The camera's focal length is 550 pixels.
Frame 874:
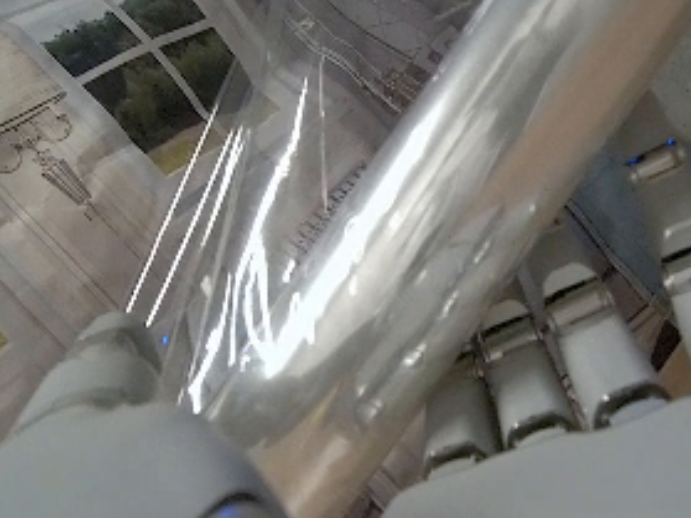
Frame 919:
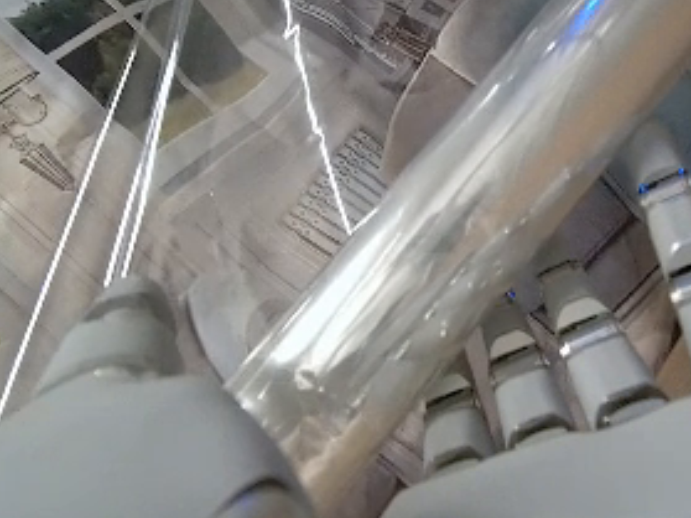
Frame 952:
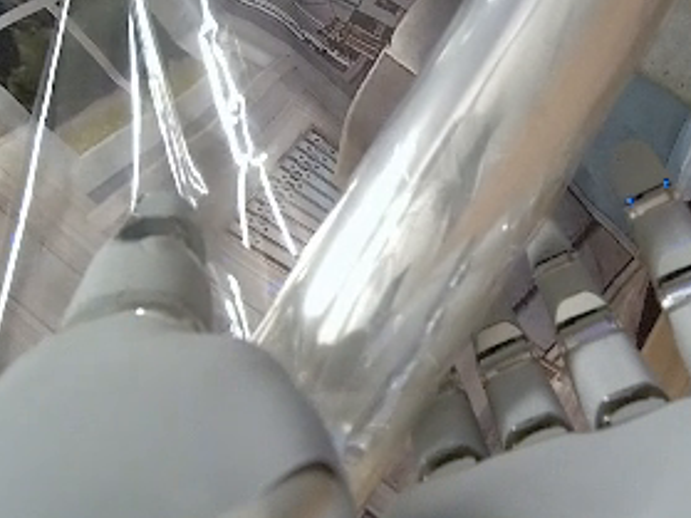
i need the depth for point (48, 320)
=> 479mm.
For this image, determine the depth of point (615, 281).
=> 541mm.
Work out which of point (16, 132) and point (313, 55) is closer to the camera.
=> Point (16, 132).
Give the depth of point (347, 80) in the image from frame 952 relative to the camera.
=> 635mm.
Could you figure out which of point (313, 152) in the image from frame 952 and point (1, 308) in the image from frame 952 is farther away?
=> Point (313, 152) in the image from frame 952.
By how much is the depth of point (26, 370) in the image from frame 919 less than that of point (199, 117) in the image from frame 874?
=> 167mm.
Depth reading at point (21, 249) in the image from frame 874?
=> 557mm.
